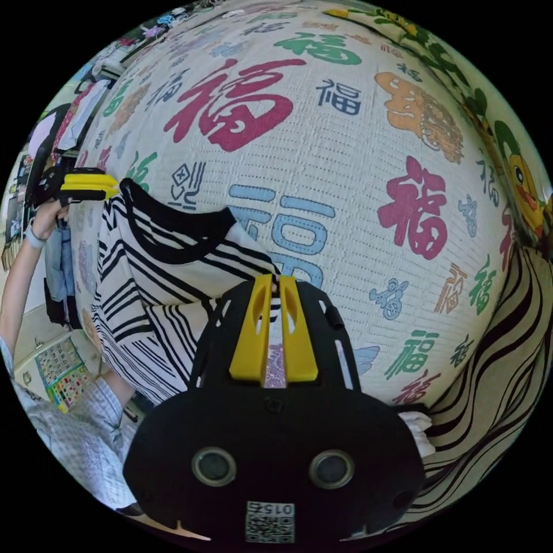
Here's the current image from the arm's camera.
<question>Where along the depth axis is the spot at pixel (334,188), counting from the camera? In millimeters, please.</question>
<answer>148mm.</answer>
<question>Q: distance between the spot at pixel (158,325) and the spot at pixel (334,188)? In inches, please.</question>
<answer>13.1in.</answer>
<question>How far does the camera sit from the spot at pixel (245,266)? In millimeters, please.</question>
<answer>182mm.</answer>
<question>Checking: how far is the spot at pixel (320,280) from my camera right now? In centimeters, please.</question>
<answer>17.6cm.</answer>
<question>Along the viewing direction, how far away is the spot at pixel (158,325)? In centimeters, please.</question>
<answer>23.2cm.</answer>
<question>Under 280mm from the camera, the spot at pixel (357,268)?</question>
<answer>Yes.</answer>
